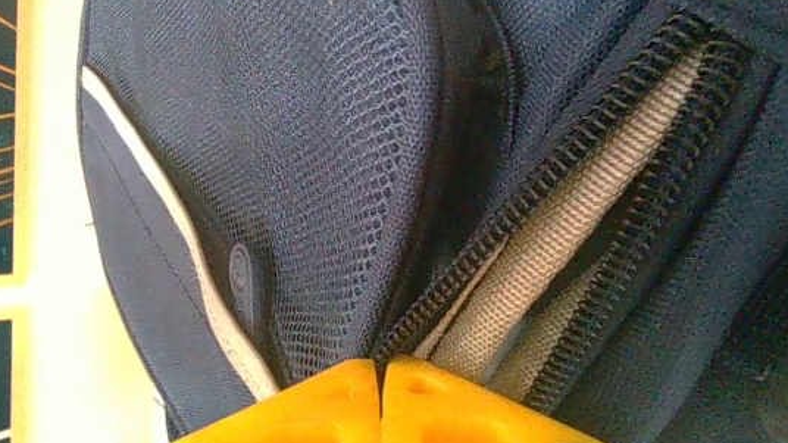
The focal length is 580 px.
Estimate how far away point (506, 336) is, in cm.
8.6
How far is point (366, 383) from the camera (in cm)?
8.0
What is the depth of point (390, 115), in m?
0.10
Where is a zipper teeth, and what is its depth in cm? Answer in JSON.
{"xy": [682, 30], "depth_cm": 7.0}
